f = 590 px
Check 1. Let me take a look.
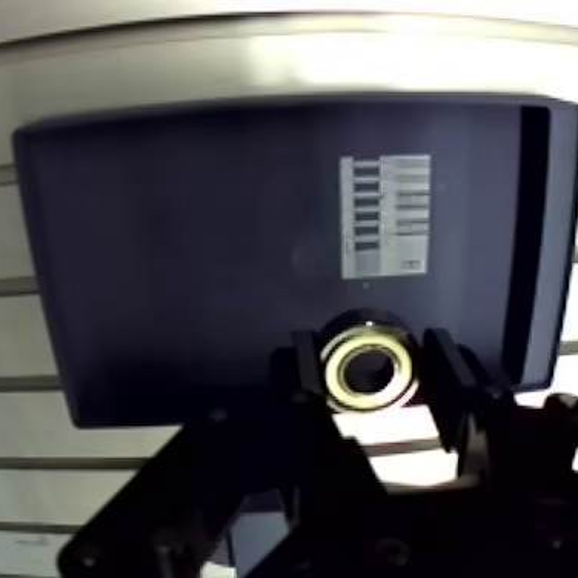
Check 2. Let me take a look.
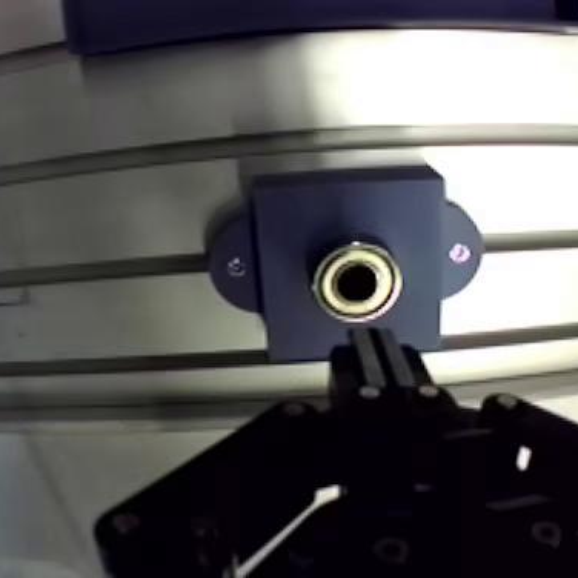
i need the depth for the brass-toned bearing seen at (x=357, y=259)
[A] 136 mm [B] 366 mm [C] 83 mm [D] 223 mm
D
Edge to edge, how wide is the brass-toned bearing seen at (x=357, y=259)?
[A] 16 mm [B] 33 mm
B
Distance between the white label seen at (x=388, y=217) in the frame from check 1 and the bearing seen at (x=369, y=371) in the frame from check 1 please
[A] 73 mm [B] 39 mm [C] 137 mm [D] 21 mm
A
